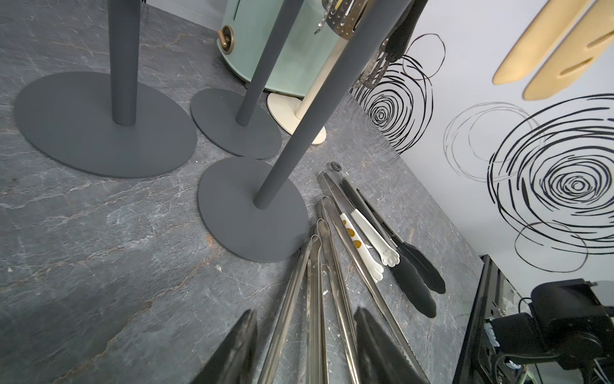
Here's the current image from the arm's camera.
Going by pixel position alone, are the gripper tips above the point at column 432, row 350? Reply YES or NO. YES.
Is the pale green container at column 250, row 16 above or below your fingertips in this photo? The pale green container at column 250, row 16 appears above the fingertips in the photo.
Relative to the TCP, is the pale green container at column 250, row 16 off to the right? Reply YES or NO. NO.
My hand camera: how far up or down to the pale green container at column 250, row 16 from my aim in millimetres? Looks like 167 millimetres up.
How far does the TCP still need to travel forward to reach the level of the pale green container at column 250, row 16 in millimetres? 344 millimetres forward.
